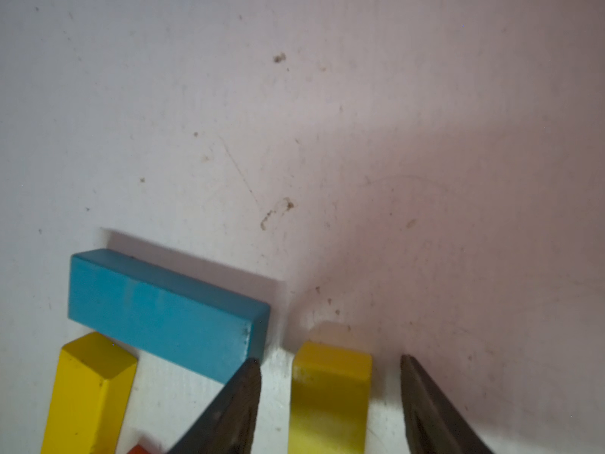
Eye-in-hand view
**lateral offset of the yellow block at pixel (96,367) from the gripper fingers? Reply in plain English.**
For the fingers to line up with the yellow block at pixel (96,367), the hand should shift 112 mm left.

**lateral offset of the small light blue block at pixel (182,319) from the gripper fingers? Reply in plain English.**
For the fingers to line up with the small light blue block at pixel (182,319), the hand should shift 62 mm left.

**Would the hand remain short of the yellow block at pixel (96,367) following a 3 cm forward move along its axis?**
No.

